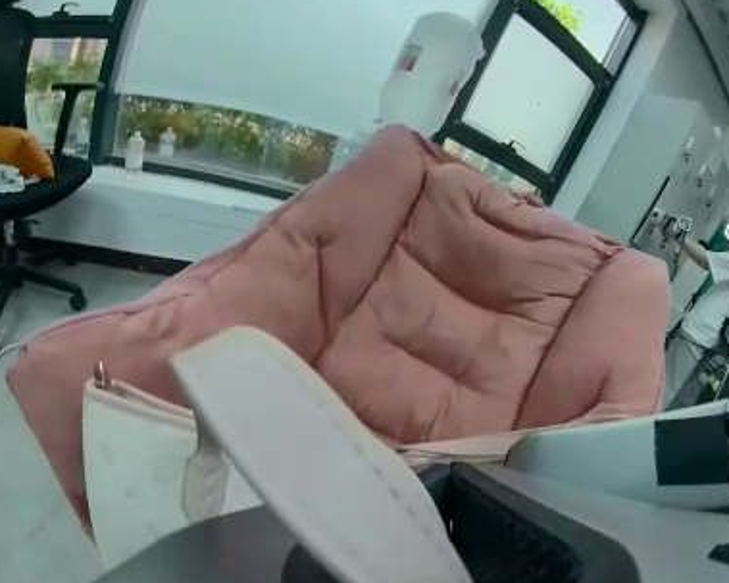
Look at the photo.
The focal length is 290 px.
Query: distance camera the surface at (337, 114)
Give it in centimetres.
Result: roughly 149.6 centimetres
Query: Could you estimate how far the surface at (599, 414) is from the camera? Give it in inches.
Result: roughly 11.1 inches
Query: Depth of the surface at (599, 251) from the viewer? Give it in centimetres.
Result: roughly 42.8 centimetres
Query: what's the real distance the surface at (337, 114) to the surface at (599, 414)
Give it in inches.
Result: roughly 67.2 inches
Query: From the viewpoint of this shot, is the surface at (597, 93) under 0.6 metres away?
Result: nope
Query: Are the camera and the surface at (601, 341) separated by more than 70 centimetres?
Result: nope
